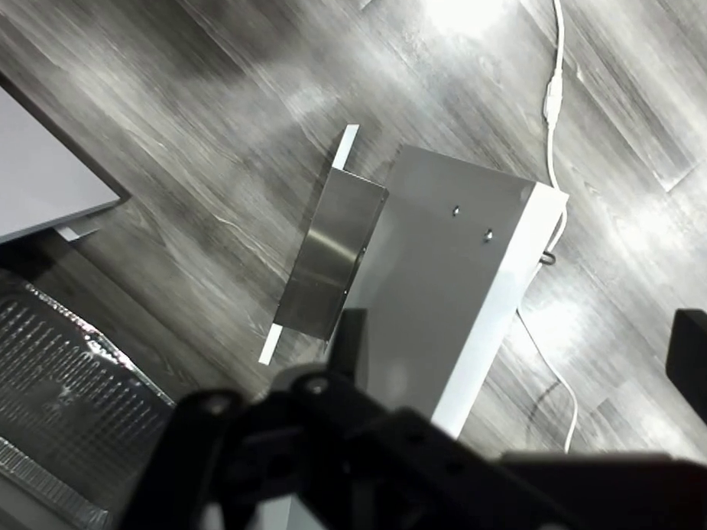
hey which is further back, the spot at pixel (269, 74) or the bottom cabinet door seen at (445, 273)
The spot at pixel (269, 74).
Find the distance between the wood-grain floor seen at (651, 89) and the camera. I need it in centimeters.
103.7 centimeters.
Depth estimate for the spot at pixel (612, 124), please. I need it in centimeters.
105.2 centimeters.
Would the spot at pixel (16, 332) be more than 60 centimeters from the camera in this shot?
Yes.
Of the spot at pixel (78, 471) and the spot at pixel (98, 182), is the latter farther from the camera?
No.
